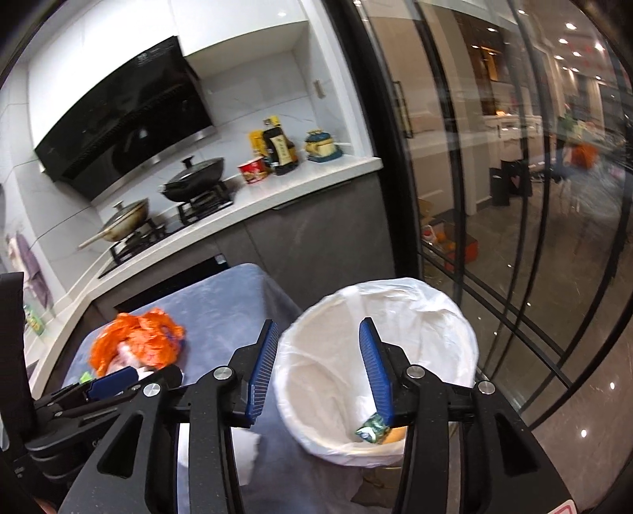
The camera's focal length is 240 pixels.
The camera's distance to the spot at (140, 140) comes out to 88.5 centimeters.
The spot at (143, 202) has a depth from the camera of 91.6 centimeters.
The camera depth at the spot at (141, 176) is 105.6 centimeters.
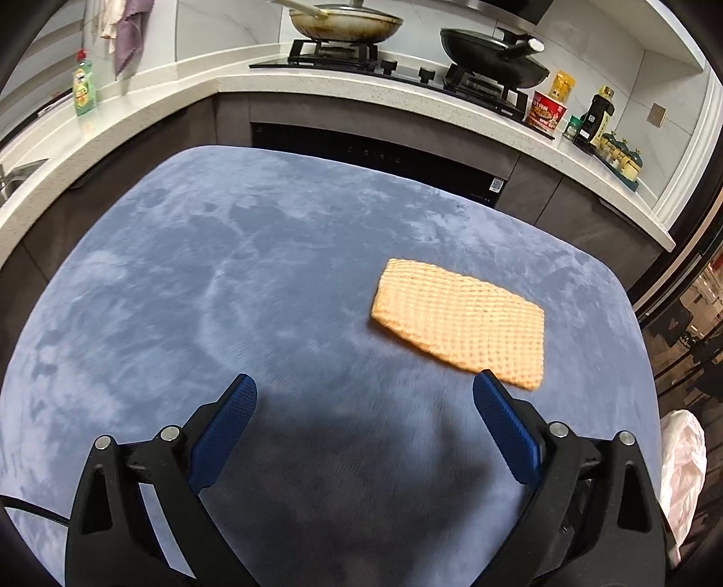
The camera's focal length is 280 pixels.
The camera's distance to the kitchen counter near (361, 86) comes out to 41.6 centimeters.
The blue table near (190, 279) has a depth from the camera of 17.3 centimeters.
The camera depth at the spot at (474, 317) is 17.7 centimeters.
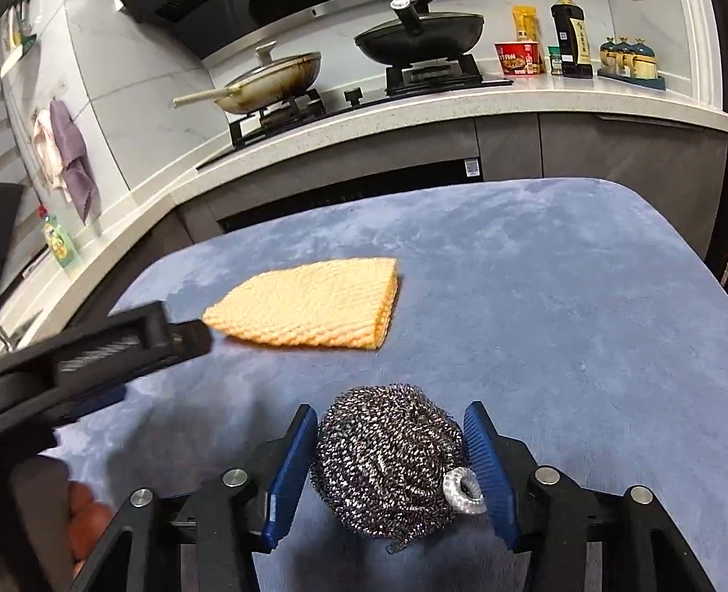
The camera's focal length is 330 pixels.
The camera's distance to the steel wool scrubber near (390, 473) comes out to 9.2 centimeters.
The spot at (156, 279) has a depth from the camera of 40.8 centimeters.
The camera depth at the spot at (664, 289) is 15.6 centimeters.
